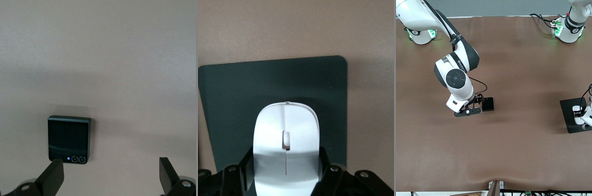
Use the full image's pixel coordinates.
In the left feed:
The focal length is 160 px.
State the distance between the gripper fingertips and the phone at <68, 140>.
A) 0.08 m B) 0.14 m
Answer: B) 0.14 m
